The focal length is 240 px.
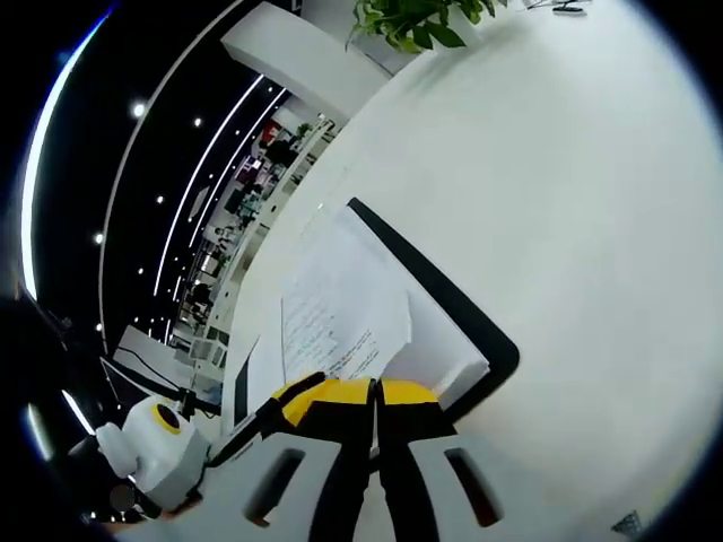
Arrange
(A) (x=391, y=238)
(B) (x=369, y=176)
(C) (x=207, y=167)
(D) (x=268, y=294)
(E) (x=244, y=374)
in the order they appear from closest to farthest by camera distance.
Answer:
1. (A) (x=391, y=238)
2. (B) (x=369, y=176)
3. (E) (x=244, y=374)
4. (D) (x=268, y=294)
5. (C) (x=207, y=167)

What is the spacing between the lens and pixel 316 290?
11.02 inches

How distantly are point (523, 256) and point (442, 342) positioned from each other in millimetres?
67

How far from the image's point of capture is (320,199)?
52.5 cm

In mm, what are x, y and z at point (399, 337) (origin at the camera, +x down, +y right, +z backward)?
(38, 18, -147)

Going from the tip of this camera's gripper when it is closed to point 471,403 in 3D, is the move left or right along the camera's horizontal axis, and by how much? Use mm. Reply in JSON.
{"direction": "right", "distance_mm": 47}

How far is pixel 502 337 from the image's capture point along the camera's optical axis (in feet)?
0.346

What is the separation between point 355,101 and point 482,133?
2.695 m

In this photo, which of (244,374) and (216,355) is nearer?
(244,374)

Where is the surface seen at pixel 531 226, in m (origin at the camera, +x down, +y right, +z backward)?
(-0.030, 0.096, -0.117)

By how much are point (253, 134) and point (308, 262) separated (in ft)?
23.155

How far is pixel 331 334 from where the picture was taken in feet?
0.685

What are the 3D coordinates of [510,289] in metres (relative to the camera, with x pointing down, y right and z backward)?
(0.007, 0.076, -0.115)

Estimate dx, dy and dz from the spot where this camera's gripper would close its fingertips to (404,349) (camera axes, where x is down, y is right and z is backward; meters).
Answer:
(-0.018, 0.016, -0.013)

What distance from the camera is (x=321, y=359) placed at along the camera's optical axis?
8.01 inches

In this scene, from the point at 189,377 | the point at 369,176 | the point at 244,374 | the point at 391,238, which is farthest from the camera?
the point at 189,377

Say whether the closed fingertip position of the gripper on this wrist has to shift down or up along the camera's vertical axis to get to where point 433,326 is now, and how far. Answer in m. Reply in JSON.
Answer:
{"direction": "up", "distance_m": 0.033}

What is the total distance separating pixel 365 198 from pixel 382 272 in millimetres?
162

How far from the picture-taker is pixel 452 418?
0.345 ft

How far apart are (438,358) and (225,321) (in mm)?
2999

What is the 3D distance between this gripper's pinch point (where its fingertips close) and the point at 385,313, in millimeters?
57

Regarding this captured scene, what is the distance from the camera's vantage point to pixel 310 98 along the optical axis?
2.198 m

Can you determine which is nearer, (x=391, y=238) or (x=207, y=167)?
(x=391, y=238)

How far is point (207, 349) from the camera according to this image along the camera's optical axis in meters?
2.622

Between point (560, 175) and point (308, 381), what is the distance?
9.60 inches

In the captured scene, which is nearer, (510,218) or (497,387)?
(497,387)

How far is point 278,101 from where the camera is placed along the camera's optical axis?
502.8cm
